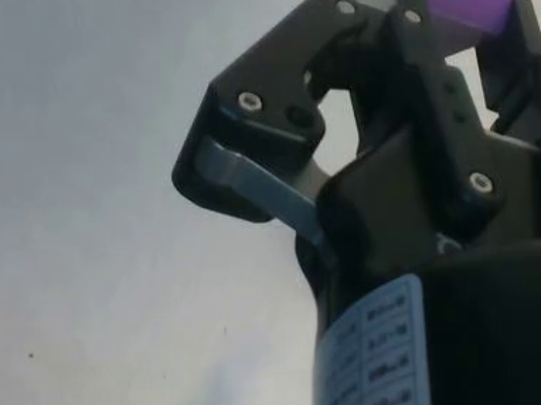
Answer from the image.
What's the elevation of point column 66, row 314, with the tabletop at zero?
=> It's 0.0 inches up.
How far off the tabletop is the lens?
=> The camera is at 14.1 inches.
